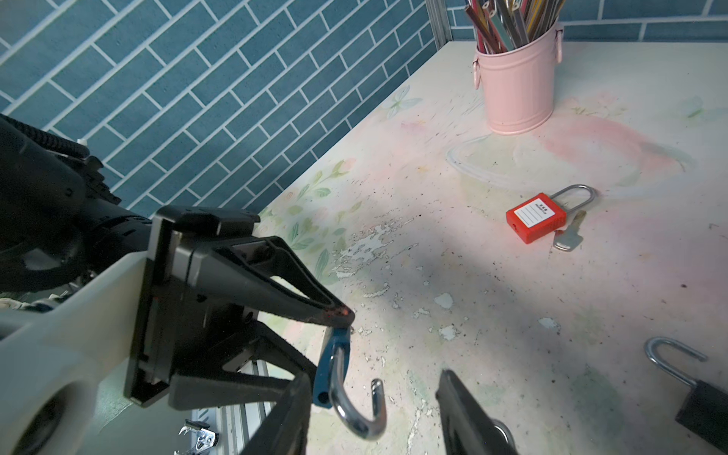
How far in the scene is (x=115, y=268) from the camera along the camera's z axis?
0.11m

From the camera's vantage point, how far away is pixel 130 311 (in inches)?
4.80

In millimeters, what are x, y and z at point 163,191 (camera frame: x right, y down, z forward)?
(-470, -100, 582)

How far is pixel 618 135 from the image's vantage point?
315mm

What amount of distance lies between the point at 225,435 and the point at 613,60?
743mm

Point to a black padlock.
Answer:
(700, 406)

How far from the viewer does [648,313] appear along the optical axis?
8.56 inches

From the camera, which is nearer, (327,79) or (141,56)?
(141,56)

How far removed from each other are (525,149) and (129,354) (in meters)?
0.46

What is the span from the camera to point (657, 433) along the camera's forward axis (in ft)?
0.59

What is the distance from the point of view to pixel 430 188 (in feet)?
1.35

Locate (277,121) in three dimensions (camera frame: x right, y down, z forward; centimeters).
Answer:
(-22.5, -26.7, 62.3)

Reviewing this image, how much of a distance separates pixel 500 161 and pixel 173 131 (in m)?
0.64

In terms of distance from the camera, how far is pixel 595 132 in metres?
0.33

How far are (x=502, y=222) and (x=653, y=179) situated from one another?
0.15 metres

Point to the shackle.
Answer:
[356,417]

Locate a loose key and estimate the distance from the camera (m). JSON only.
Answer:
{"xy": [567, 236], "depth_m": 0.278}

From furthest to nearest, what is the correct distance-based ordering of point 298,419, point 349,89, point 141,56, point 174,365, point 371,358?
point 349,89
point 141,56
point 371,358
point 174,365
point 298,419

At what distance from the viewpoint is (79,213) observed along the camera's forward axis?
0.16 m

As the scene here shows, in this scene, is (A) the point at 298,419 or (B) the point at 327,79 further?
(B) the point at 327,79
